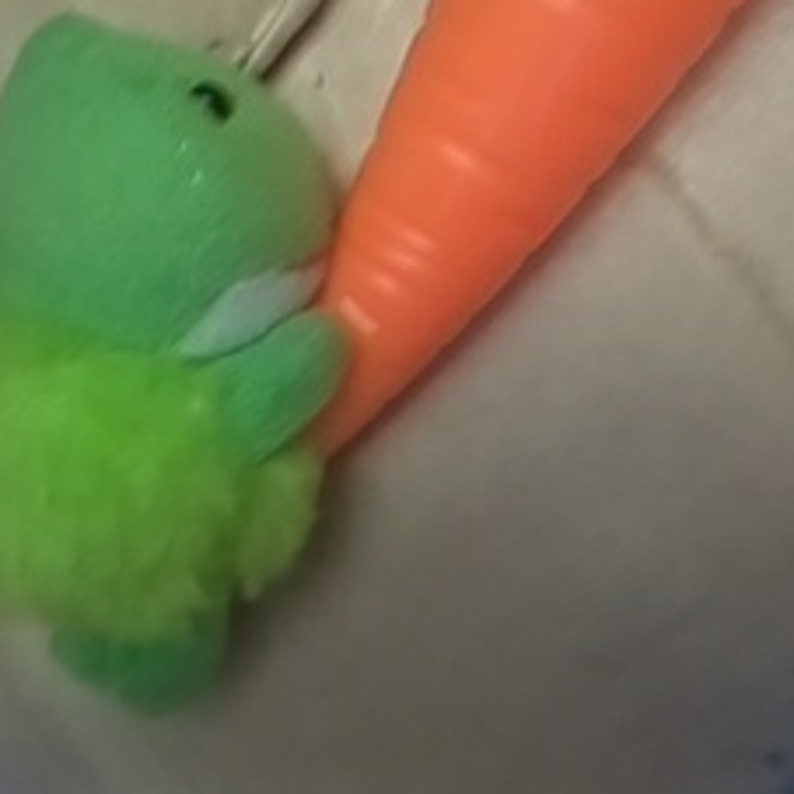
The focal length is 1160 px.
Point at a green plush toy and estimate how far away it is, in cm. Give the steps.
Location: (120, 383)
Opposite edges: (53, 624), (234, 72)
Size in pixels = √((234 - 53)² + (624 - 72)²) = 581 px
Real size ≈ 5.7 cm
Depth = focal length × real size / size in pixels = 1160 × 5.7 / 581 = 11.4 cm
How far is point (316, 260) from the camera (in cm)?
11.7
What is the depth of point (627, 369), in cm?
13.1
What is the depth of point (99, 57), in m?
0.110
